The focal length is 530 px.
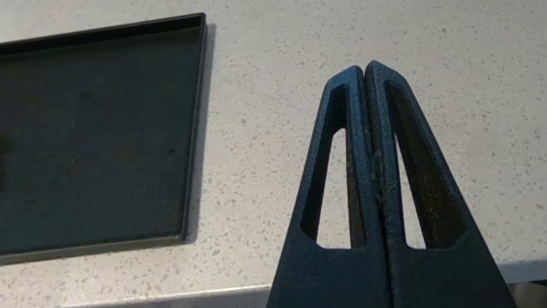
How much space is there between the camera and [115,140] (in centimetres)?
45.0

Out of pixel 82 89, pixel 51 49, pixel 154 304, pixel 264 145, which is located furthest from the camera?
pixel 51 49

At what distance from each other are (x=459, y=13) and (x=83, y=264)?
37.9 cm

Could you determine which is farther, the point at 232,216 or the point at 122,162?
the point at 122,162

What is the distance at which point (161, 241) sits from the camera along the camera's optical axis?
1.256 ft

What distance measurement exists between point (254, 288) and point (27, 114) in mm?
276

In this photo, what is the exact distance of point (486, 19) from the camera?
0.457 metres

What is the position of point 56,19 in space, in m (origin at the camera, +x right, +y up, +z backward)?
(-0.233, 0.146, -0.575)

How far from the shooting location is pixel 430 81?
428mm

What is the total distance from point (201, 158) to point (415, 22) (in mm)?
232

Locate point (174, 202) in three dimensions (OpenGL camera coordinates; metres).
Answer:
(-0.073, -0.035, -0.403)

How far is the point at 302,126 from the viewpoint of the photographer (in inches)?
16.73

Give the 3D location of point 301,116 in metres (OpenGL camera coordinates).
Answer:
(0.024, 0.031, -0.431)

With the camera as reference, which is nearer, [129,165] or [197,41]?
[129,165]

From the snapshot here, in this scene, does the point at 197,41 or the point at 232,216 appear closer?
the point at 232,216

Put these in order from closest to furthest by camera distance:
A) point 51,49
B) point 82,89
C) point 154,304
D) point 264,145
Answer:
point 154,304 < point 264,145 < point 82,89 < point 51,49

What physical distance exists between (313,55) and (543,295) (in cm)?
64.4

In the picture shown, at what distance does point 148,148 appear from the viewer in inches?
17.24

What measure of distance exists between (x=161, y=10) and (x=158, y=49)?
0.068 metres

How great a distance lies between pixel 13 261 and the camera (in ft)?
1.304

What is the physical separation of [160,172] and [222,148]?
51mm

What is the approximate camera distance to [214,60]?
0.492 metres

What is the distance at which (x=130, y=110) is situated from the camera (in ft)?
1.533
